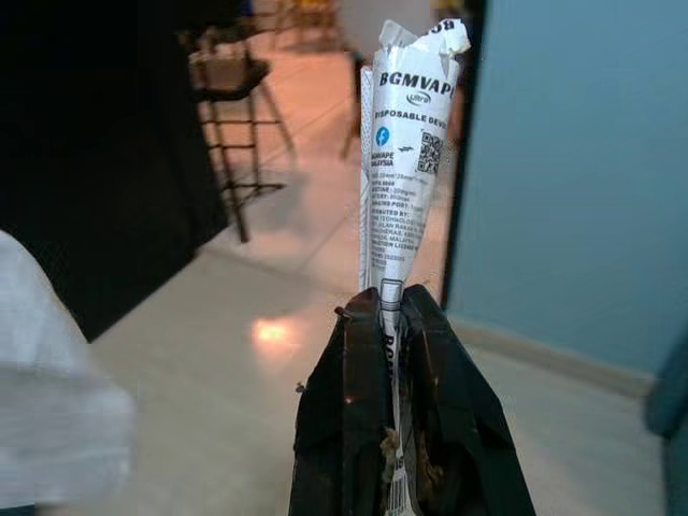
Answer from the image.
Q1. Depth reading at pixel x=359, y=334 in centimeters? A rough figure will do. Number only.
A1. 8

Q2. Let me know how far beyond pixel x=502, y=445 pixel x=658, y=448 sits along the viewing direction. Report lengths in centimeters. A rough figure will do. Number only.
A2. 75

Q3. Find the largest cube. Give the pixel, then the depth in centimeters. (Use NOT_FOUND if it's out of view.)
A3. NOT_FOUND

